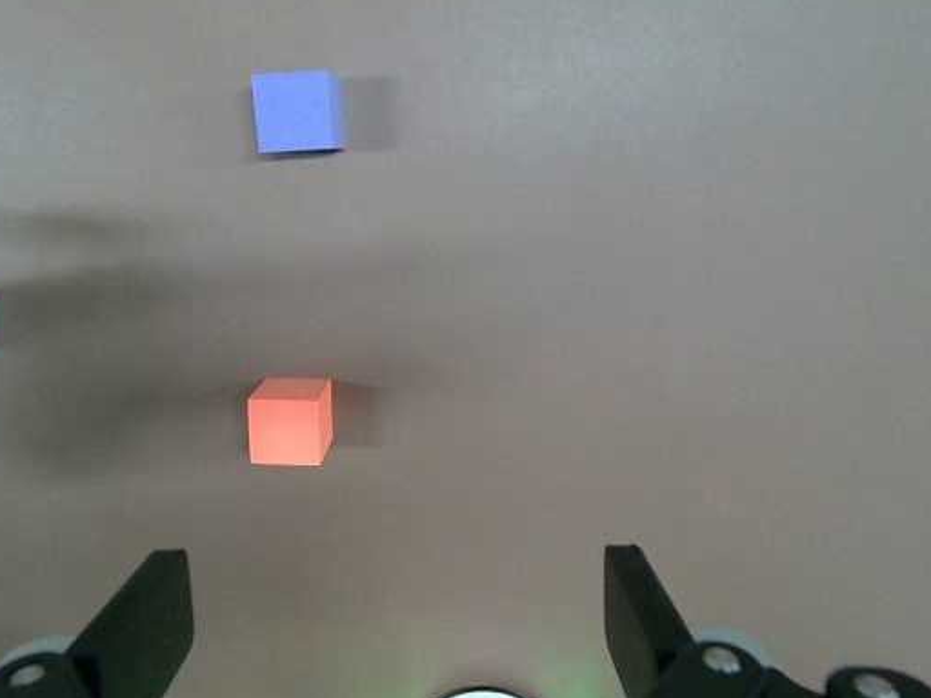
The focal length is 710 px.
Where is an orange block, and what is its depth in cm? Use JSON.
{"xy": [288, 409], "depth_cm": 59.9}
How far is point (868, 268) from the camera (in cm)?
61.4
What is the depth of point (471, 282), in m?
0.63
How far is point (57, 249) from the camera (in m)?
0.64
